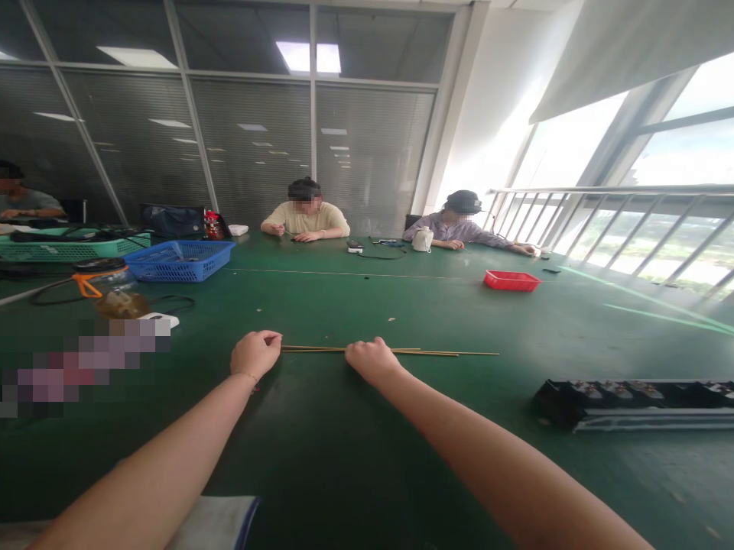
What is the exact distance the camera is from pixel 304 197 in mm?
1479

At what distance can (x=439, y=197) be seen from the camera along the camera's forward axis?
2526 millimetres

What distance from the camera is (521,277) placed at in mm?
897

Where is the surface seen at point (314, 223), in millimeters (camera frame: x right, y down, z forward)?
(-378, -490, 1693)

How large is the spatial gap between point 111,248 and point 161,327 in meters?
0.734

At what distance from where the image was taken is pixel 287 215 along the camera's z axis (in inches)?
63.97

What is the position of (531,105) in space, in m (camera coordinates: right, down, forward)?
(1.289, -1.776, 2.025)

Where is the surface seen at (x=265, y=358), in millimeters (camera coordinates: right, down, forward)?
(-157, 170, 357)

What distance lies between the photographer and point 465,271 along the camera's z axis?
3.448 ft

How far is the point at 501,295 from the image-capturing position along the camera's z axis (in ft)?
2.629

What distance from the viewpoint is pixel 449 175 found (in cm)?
244.6

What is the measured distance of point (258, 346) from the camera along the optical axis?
37.1 cm

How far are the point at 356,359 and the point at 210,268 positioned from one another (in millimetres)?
673

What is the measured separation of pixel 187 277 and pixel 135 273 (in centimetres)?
17.9

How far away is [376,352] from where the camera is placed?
0.367 m

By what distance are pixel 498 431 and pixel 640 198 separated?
1.792m

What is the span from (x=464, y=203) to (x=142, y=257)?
160.7 centimetres

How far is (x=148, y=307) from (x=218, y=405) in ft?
1.334
